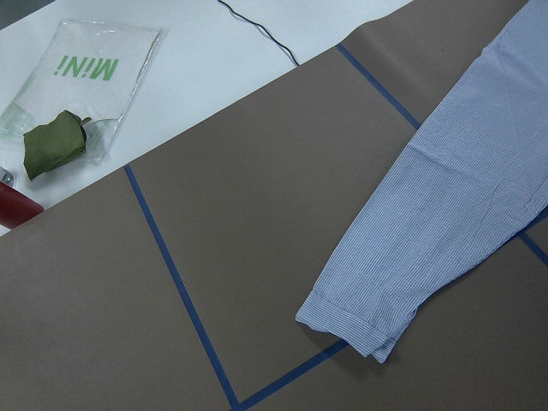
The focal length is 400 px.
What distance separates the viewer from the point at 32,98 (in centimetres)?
88.5

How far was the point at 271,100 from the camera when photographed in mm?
638

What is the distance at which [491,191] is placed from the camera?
1.688ft

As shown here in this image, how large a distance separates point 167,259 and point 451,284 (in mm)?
369

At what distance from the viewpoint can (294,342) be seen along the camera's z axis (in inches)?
18.87

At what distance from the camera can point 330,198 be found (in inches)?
21.64

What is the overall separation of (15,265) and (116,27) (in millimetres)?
616

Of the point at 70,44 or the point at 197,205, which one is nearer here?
the point at 197,205

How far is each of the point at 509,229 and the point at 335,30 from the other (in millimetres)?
539

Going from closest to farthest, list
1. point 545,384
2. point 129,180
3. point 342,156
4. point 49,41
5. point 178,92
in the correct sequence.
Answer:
point 545,384, point 342,156, point 129,180, point 178,92, point 49,41

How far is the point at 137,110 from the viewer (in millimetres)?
820

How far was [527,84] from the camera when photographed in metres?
0.570

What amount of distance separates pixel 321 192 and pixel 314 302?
0.506ft

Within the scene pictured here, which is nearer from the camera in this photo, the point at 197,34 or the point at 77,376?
the point at 77,376

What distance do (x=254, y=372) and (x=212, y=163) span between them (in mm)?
303

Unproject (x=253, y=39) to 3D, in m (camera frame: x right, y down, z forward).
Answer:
(-0.044, -0.358, 0.849)

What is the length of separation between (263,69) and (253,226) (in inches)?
15.78

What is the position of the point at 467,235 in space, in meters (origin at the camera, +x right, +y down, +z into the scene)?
(0.241, 0.035, 0.495)

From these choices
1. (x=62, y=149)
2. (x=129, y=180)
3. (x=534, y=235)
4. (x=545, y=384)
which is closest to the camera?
(x=545, y=384)

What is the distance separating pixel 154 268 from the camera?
0.550 m

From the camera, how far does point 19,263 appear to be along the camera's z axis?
59.1 centimetres

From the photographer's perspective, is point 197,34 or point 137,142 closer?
point 137,142

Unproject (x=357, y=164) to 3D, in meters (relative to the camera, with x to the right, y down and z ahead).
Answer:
(0.118, -0.061, 0.564)
